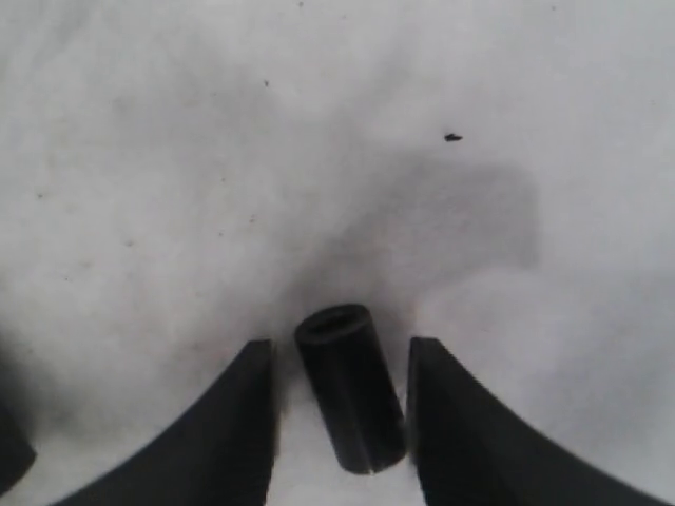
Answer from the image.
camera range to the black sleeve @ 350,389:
5 in
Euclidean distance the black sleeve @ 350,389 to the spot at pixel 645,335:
4 in
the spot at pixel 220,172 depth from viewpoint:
5 in
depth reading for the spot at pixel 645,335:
6 in
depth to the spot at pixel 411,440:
4 in
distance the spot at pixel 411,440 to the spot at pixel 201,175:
3 in
